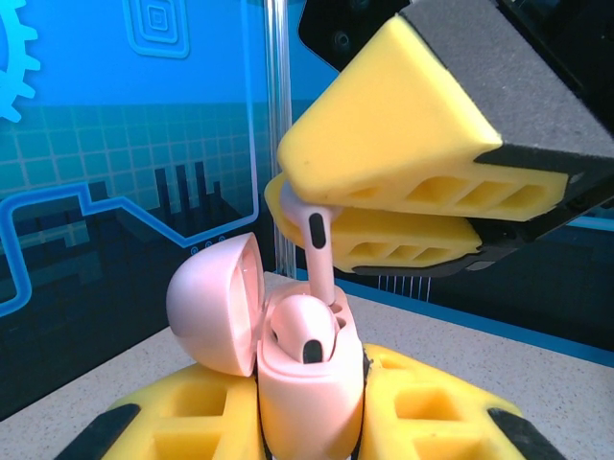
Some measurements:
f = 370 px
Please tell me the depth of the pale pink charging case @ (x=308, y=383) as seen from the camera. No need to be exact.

0.06 m.

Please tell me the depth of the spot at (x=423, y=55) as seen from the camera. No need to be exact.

0.07 m.

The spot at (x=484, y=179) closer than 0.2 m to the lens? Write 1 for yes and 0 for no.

1

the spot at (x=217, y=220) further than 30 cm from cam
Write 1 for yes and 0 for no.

1

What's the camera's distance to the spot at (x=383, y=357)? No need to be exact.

0.08 m.

